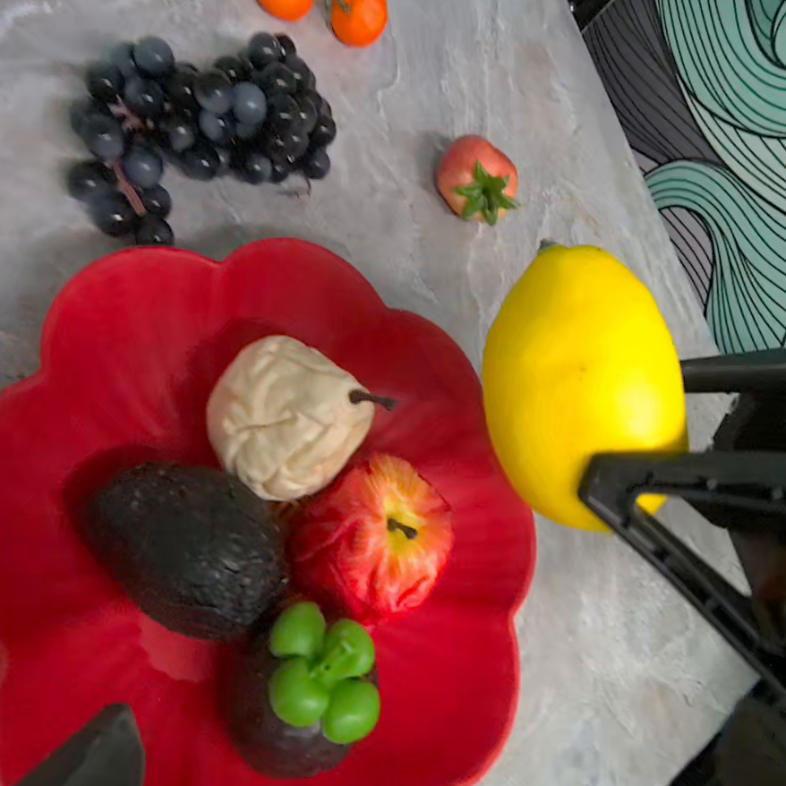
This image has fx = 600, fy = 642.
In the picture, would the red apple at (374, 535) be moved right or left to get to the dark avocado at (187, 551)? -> Left
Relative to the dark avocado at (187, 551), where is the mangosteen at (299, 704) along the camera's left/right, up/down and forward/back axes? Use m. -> 0.042 metres right, 0.051 metres down and 0.003 metres back
